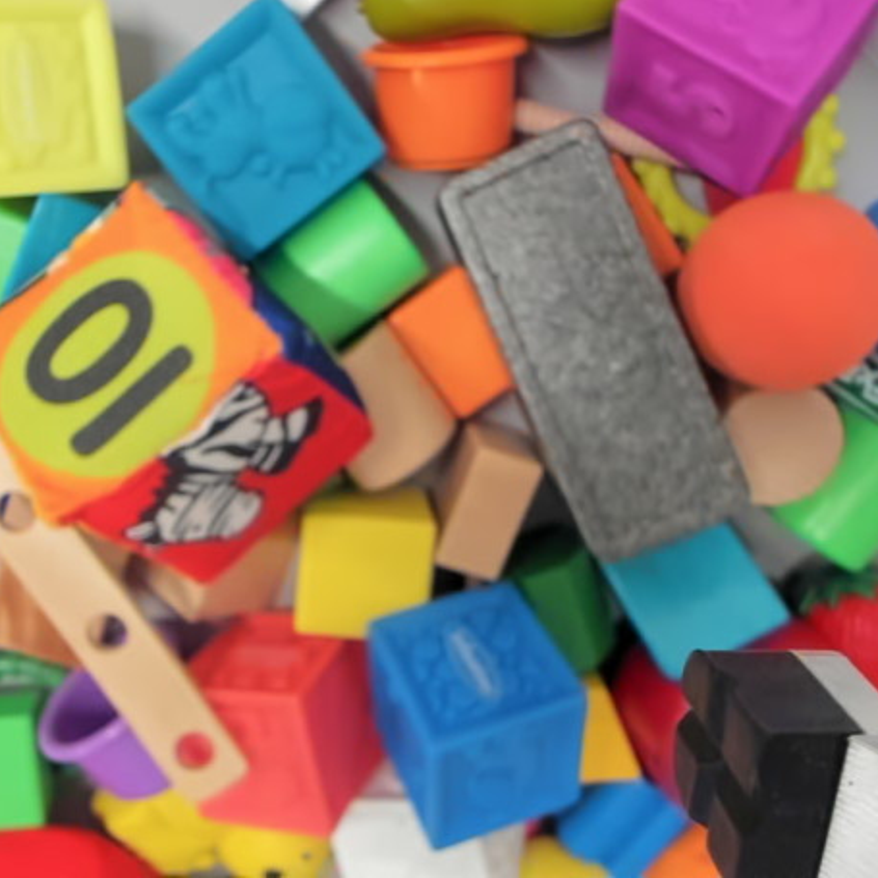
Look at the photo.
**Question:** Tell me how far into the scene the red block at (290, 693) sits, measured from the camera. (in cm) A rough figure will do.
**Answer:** 32 cm

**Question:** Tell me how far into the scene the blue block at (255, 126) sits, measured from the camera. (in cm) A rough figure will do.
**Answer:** 28 cm

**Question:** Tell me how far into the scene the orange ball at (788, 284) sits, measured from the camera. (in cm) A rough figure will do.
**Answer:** 28 cm

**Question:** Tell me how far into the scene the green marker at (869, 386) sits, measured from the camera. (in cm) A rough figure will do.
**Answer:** 35 cm

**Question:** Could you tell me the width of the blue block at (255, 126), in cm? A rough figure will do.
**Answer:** 5 cm

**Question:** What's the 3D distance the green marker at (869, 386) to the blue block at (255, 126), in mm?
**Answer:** 232 mm

